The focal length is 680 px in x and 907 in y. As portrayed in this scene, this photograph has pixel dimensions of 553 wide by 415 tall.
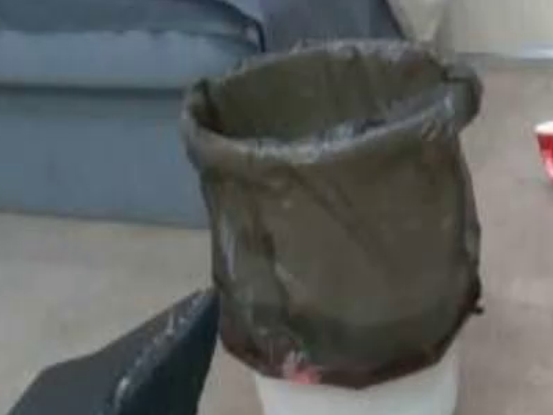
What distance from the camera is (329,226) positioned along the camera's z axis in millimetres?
503

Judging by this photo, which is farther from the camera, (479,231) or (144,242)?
(144,242)

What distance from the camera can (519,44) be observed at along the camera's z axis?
1.525 meters

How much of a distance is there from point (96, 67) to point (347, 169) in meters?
0.676

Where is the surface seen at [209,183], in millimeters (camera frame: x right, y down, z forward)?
(-49, -13, 559)

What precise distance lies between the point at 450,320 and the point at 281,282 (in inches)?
5.55

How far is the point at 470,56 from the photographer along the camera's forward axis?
1.576 metres

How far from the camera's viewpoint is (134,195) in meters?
1.148

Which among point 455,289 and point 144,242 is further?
point 144,242

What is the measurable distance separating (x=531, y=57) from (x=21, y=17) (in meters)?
1.014

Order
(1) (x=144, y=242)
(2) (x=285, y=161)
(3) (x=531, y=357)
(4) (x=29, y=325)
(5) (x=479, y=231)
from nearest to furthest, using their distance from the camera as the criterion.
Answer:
(2) (x=285, y=161)
(5) (x=479, y=231)
(3) (x=531, y=357)
(4) (x=29, y=325)
(1) (x=144, y=242)

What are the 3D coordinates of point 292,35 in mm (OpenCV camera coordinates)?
(28, -174, 971)

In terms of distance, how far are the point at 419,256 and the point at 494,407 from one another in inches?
7.34

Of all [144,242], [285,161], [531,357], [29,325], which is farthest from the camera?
[144,242]

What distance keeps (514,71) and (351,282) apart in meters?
1.076

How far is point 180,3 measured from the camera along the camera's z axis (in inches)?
38.16

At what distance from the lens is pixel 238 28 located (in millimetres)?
928

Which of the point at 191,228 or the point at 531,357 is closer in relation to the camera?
the point at 531,357

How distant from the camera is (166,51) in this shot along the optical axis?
100.3 cm

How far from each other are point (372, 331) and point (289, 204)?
0.323ft

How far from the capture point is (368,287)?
51.8 cm

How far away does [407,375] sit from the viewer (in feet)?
1.752

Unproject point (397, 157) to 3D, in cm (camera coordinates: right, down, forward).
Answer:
(8.8, -2.7, 49.2)
